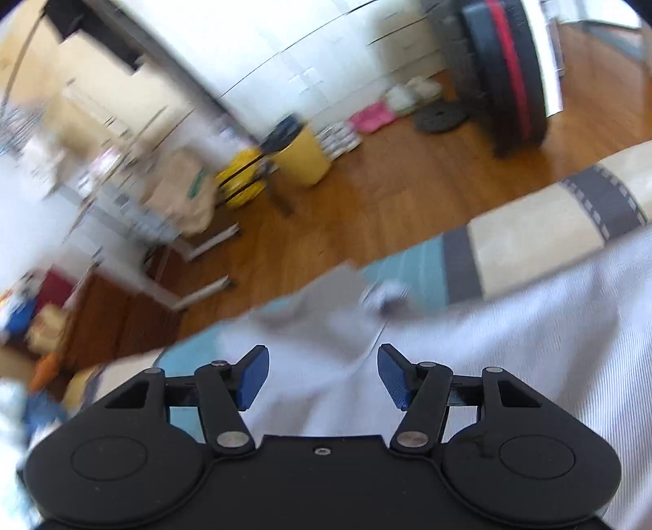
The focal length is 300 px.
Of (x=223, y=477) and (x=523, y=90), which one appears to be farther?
(x=523, y=90)

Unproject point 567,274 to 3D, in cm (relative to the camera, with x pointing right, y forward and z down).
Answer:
(19.8, 18.6, -0.8)

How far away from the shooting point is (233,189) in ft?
4.765

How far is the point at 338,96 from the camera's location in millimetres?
1307

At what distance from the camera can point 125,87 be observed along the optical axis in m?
1.121

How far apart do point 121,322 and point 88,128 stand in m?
1.198

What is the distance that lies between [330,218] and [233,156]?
0.751 meters

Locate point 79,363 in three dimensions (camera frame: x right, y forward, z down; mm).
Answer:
(-934, 868, 304)

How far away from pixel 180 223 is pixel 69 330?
731 mm

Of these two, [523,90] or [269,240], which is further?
[269,240]

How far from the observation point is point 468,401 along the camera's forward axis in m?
0.082

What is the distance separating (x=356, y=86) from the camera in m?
1.276

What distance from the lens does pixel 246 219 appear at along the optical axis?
150.9cm

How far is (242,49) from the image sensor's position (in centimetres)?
105.0

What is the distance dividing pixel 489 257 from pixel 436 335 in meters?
0.083

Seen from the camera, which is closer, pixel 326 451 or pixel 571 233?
pixel 326 451

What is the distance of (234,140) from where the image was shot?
143.3 cm

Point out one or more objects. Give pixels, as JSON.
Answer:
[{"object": "grey band", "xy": [463, 268]}]
